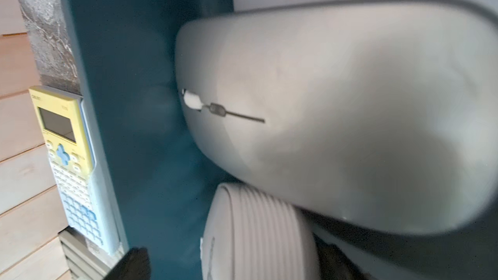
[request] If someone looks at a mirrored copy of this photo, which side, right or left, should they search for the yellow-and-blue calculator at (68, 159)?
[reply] Right.
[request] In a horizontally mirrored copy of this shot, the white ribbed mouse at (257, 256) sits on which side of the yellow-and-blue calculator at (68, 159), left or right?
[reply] Left.
